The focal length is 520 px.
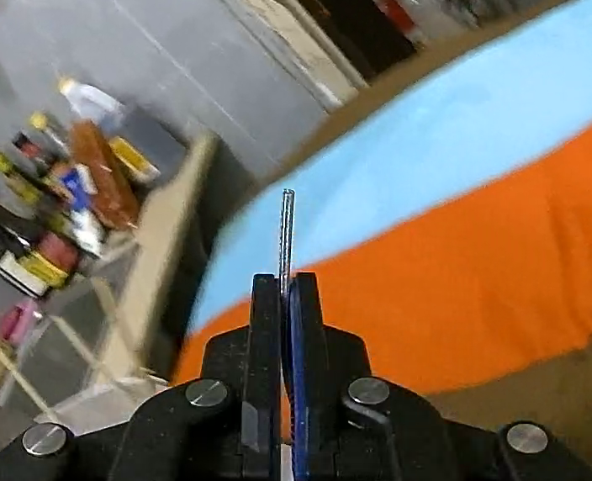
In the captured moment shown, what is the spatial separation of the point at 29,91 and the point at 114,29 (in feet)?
0.776

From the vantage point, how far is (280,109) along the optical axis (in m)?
0.863

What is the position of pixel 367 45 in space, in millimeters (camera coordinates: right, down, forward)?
(233, -610, 1546)

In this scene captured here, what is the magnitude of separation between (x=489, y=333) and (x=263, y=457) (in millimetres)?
255

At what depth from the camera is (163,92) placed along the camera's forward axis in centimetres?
84.9

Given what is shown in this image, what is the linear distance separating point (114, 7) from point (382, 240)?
615 millimetres

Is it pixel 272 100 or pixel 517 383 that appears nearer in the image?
pixel 517 383

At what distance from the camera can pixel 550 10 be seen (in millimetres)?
413

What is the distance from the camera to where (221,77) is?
826mm

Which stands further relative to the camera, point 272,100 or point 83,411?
point 272,100

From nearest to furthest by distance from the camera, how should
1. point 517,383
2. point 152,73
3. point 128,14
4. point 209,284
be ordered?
point 517,383
point 209,284
point 128,14
point 152,73

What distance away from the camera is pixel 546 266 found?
0.295 metres

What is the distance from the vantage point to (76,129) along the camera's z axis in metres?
0.814

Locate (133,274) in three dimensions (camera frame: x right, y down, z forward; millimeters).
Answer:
(-234, 54, 725)

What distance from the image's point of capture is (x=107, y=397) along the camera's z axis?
1.094 ft

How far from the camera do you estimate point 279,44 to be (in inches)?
30.73

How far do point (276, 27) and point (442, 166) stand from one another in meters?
0.474
